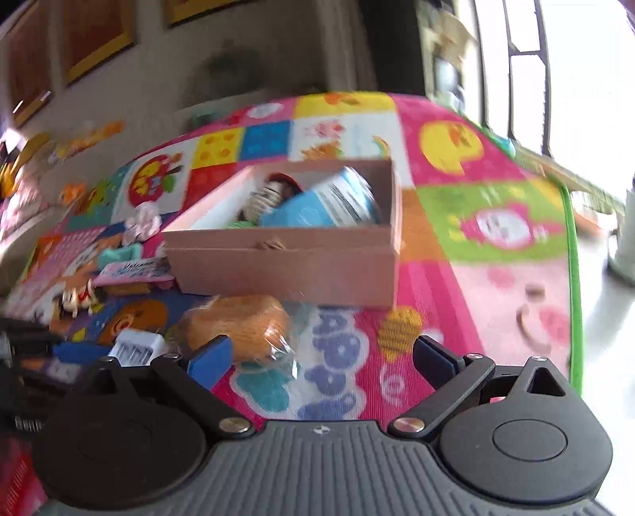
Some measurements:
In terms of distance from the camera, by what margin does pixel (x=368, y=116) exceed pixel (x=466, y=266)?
24 cm
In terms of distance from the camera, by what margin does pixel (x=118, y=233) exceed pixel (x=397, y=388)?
29 cm
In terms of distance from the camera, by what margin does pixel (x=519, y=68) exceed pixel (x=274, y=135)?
132 cm
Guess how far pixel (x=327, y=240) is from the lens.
20 cm
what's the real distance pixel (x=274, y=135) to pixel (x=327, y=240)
39 cm
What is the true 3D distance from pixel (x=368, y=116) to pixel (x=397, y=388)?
48 cm
